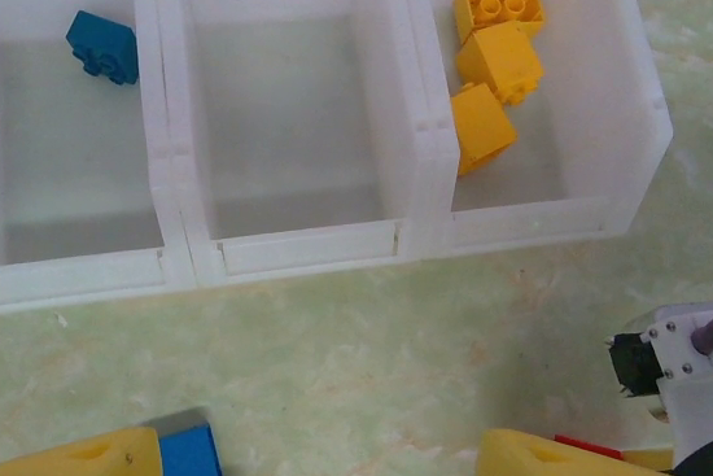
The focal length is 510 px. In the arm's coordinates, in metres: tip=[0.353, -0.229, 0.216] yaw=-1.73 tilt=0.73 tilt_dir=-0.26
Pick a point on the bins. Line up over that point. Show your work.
Bins: at (173, 147)
Spot straight below the gripper: (285, 391)
Error right in the picture ~ -0.056 m
Error up in the picture ~ 0.108 m
Picture right, in the arm's axes = (cos(yaw), sin(yaw)) = (cos(-1.73), sin(-1.73)) = (-0.159, -0.987)
Picture up, in the arm's axes = (-sin(yaw), cos(yaw)) = (0.987, -0.159)
Move = error right * picture right + error up * picture up = -0.056 * (-0.159, -0.987) + 0.108 * (0.987, -0.159) = (0.115, 0.038) m
Goal = tip + move = (0.353, -0.229) + (0.115, 0.038) = (0.468, -0.191) m
Distance to move = sqrt(0.115**2 + 0.038**2) = 0.121 m
Lined up to begin with (within 0.02 m)? 0.121 >= 0.02, so no
